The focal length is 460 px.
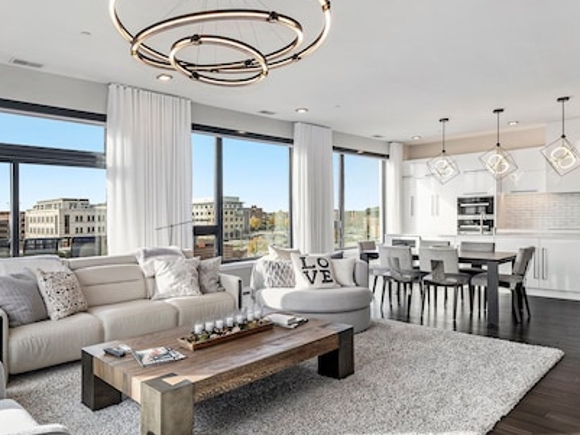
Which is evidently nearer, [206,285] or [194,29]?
[194,29]

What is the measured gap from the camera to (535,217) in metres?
9.92

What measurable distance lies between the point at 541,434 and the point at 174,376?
7.00ft

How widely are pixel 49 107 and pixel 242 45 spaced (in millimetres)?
3033

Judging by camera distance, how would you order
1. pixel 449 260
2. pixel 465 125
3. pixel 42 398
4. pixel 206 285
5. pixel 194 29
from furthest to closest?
pixel 465 125 → pixel 449 260 → pixel 206 285 → pixel 194 29 → pixel 42 398

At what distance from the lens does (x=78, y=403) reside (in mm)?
2911

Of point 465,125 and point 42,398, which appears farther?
point 465,125

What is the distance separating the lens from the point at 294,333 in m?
3.52

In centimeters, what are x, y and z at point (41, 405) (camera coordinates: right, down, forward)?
(-166, 125, 287)

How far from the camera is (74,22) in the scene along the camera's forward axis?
367 cm

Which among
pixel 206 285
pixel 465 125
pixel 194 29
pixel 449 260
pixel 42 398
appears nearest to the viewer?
pixel 42 398

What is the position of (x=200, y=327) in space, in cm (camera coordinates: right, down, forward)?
(-64, 78, 321)

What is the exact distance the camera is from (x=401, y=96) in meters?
6.65

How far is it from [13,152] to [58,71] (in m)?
1.05

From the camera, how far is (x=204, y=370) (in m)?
2.63

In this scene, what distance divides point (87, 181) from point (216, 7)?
293cm

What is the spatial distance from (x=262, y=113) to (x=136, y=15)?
3.99 m

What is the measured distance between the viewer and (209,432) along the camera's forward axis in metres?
2.62

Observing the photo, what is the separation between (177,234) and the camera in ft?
20.2

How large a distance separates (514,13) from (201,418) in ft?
12.8

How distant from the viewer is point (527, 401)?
3343mm

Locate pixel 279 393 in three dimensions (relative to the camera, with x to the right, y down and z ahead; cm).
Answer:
(-8, 123, 324)
